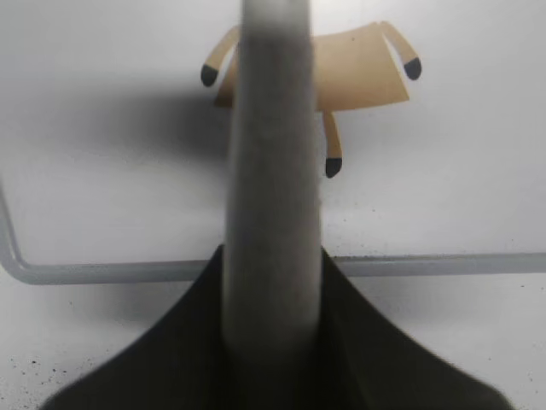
### For the surface at (194, 347) and the surface at (59, 142), whose distance to the camera is larger?
surface at (59, 142)

### Is the surface at (392, 93) nearer than 30 cm to the camera or not? Yes or no?
yes

### Please tell me the depth of the surface at (149, 208) as seen from the camera. (Unit: cm) Roughly is fine. Number only.
15

### From where this photo was taken, how far away is the surface at (150, 239) (cm)? Roughly is fine. Number only.
15

### In this image, is the surface at (105, 54) over 20 cm away from the camera? Yes or no?
no

### Between the surface at (445, 241) and the surface at (105, 54), how far is it (cm)? Roughly is fine. Number only.
13

